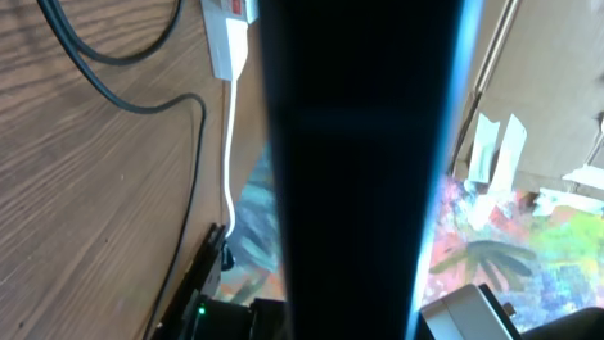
I want to know how far the point at <161, 238> is from the point at <575, 280>. Use centimeters. Answer: 120.2 centimeters.
Please tell me the depth of the point at <548, 303> as seen from the camera. Use centimeters. Answer: 121.0 centimeters.
Which is at less depth: the point at <161, 238> or the point at <129, 77>? Answer: The point at <129, 77>.
